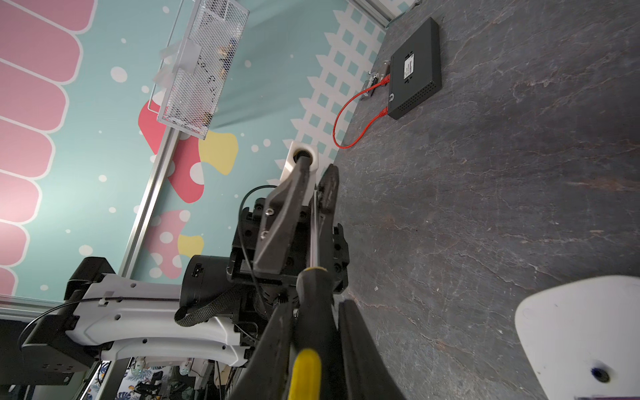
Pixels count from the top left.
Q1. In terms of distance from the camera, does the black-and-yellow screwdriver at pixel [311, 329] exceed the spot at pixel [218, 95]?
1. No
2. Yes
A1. 1.

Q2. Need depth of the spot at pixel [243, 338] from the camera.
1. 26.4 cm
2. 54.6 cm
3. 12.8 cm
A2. 1.

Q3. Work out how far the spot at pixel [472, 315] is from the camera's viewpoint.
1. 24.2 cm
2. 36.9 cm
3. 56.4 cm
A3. 1.

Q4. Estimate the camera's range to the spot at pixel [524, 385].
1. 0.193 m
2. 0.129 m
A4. 1.

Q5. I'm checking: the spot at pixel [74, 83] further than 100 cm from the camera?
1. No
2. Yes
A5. 1.

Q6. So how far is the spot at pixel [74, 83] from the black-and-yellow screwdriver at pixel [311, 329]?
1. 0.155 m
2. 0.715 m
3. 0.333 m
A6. 2.

